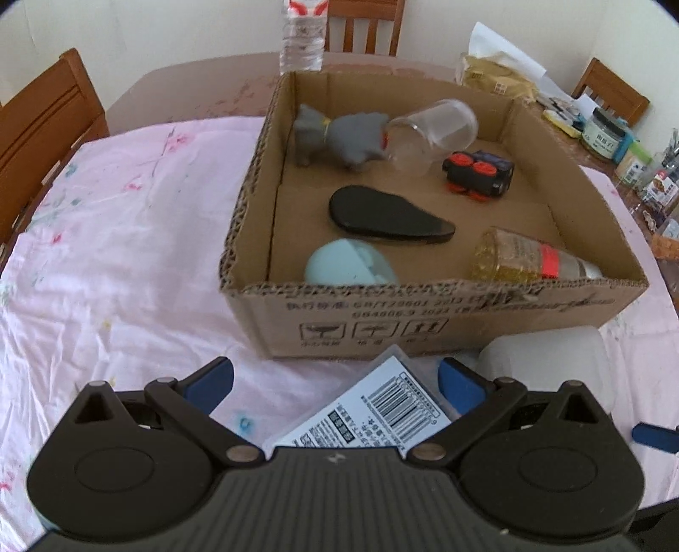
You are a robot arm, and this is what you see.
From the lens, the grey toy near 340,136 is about 22 centimeters away.
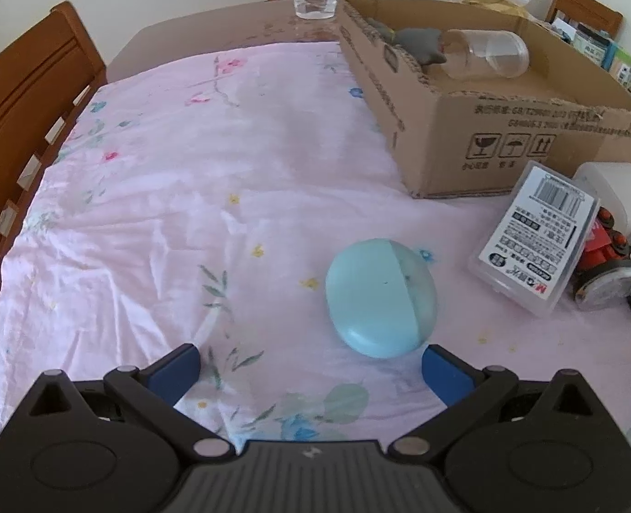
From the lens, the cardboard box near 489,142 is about 17 centimeters away.
